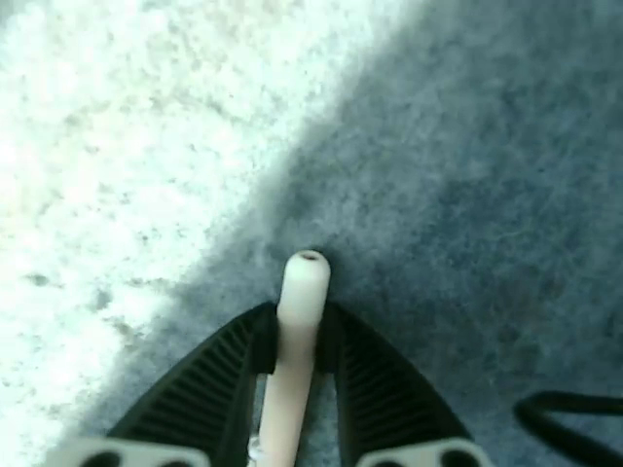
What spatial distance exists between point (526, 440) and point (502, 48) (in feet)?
0.422

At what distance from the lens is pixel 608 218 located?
117mm

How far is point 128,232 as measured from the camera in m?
0.106

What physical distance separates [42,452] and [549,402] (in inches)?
6.28

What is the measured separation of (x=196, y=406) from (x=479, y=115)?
88mm

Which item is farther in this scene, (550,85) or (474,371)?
(474,371)

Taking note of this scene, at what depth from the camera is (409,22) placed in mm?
92

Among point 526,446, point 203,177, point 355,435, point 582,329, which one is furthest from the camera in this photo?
point 526,446

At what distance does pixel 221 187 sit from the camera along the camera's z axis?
0.339 feet

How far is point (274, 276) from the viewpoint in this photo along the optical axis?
0.375ft

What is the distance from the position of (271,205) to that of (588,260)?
0.089 meters

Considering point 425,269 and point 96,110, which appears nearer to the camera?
point 96,110

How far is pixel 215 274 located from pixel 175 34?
56mm

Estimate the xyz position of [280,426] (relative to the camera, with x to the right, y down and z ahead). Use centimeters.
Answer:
(-1.2, 5.4, 12.3)

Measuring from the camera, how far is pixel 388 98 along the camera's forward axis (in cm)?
9.8

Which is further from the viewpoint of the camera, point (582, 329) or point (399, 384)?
point (582, 329)

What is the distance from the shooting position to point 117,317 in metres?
0.116

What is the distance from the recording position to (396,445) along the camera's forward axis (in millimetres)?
78

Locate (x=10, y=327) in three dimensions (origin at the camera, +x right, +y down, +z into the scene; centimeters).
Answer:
(-8.1, 2.4, 11.4)

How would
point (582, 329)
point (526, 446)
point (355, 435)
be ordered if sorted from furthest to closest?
point (526, 446) > point (582, 329) > point (355, 435)

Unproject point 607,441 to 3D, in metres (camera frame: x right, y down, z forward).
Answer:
(0.103, 0.075, 0.158)

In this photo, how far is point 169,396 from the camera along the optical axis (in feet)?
0.290
